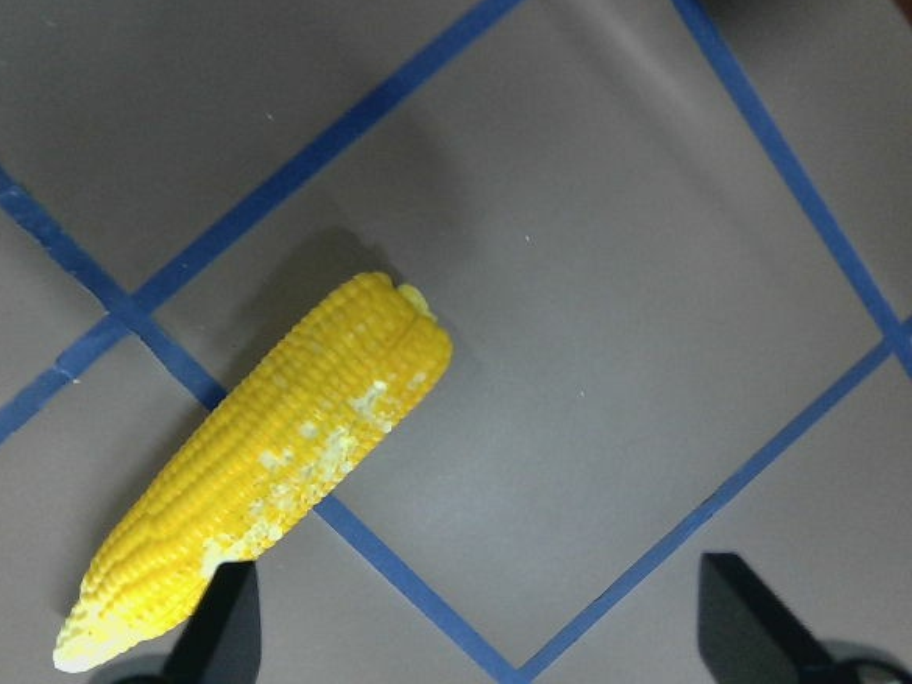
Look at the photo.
end effector tip to the corn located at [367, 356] distance	9.7 cm
